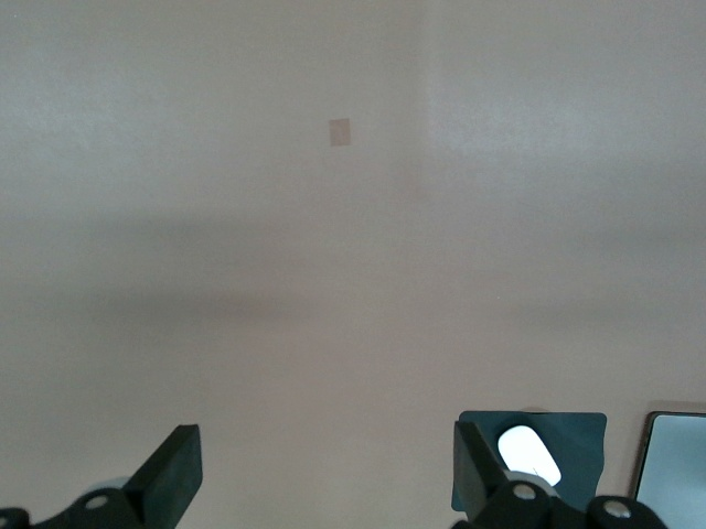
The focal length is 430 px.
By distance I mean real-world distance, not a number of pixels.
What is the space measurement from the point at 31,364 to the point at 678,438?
0.875 m

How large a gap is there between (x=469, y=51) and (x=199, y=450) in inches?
19.14

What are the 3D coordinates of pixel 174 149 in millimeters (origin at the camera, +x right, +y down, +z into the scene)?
(-213, -141, 498)

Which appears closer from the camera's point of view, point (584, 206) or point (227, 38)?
point (227, 38)

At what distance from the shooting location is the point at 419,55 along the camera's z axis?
0.478 meters

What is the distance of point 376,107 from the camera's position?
1.610ft

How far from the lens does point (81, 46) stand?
1.547ft

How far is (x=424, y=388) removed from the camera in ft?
1.872

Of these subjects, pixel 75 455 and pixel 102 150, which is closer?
pixel 102 150

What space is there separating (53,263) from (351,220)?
37.4 centimetres

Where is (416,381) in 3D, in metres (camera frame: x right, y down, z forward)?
(0.080, 0.150, 0.568)

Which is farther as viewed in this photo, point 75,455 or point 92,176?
point 75,455

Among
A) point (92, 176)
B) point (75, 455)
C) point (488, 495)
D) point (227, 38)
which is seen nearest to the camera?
point (488, 495)

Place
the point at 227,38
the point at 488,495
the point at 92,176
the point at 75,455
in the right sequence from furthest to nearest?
the point at 75,455, the point at 92,176, the point at 227,38, the point at 488,495

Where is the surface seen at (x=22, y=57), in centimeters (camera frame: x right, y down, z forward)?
(-37.2, -23.6, 47.4)

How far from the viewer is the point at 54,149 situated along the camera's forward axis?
1.628 ft

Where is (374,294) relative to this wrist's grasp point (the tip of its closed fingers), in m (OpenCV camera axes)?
(0.033, -0.030, 0.376)

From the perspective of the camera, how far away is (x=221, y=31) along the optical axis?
470 mm

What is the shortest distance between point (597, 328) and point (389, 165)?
0.343 m

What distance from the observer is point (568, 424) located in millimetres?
582

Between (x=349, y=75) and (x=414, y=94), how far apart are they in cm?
7.7

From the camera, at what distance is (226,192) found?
510 mm

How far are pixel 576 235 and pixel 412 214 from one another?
0.207 meters

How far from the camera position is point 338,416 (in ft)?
1.896

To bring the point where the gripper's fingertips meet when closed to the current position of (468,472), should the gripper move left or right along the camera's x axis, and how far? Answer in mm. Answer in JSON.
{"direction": "right", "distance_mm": 44}

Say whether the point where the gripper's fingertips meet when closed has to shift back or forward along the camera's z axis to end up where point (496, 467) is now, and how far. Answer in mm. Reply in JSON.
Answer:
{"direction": "back", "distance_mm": 48}

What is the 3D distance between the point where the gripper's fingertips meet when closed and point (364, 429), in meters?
0.448
